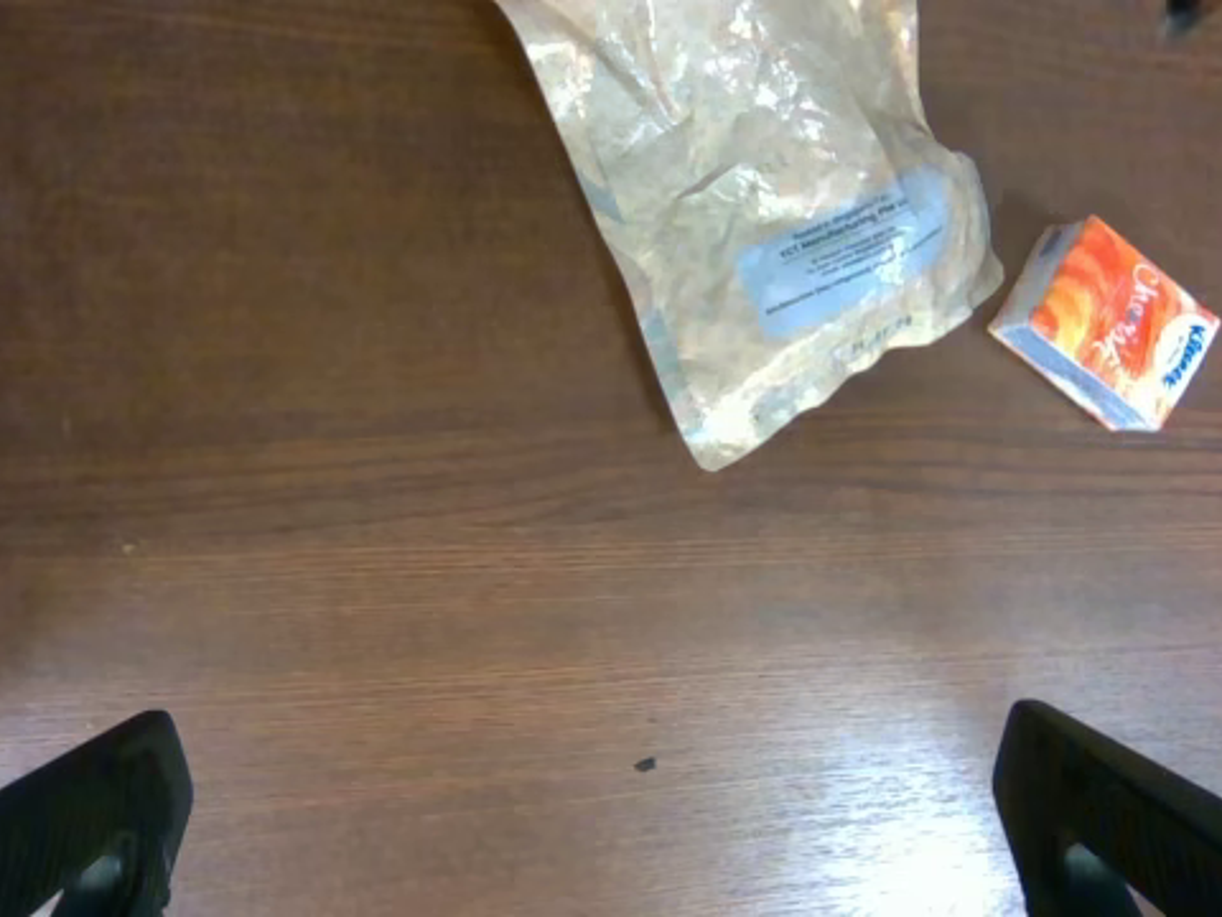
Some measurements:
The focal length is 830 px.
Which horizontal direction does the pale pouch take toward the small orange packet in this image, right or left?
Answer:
right
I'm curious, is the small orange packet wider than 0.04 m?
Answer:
yes
